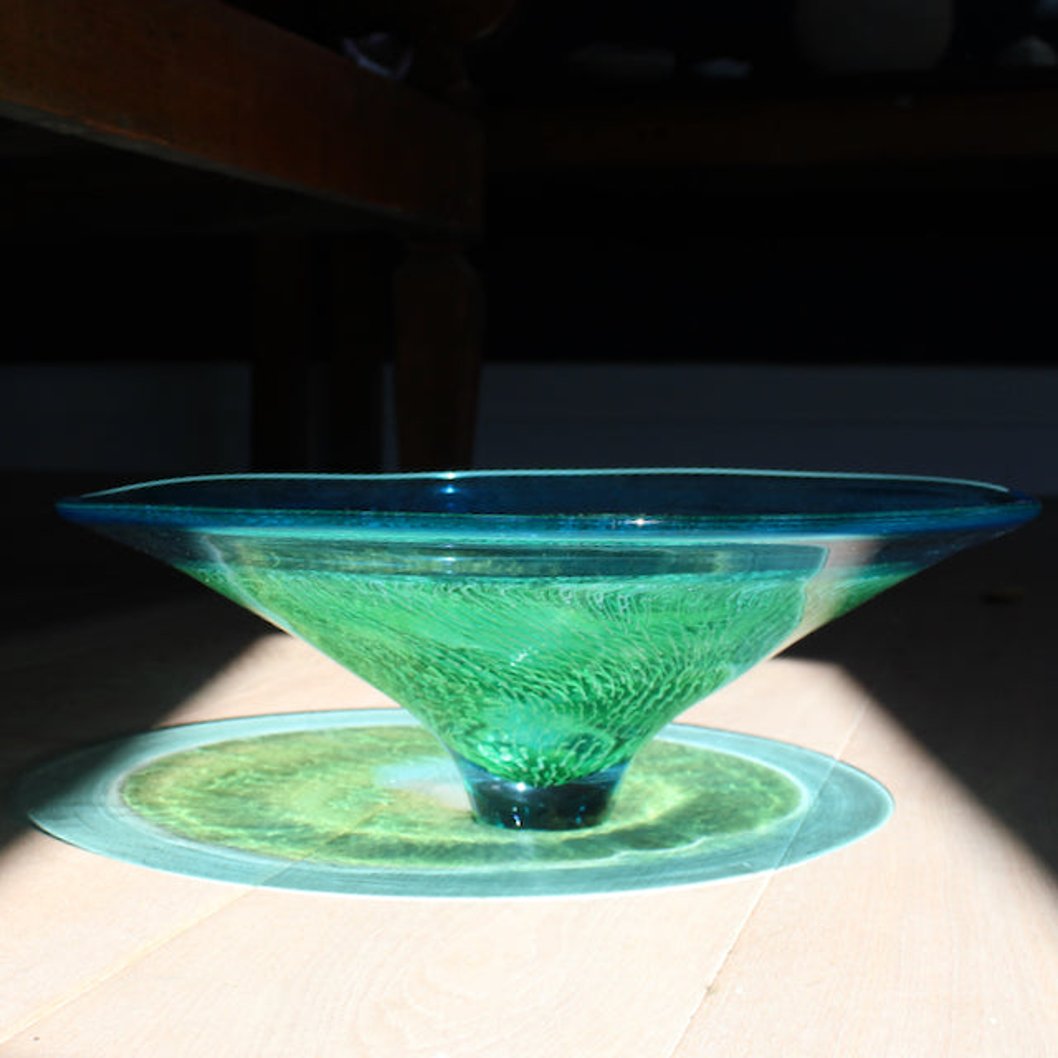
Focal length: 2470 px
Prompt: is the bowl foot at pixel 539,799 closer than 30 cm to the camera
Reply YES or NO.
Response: NO

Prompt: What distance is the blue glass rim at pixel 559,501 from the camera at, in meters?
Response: 0.84 m

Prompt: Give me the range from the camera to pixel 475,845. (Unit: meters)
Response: 0.70 m

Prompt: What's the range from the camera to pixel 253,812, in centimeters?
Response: 74 cm

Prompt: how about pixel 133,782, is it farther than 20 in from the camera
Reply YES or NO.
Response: YES

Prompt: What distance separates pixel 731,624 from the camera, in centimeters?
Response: 68 cm

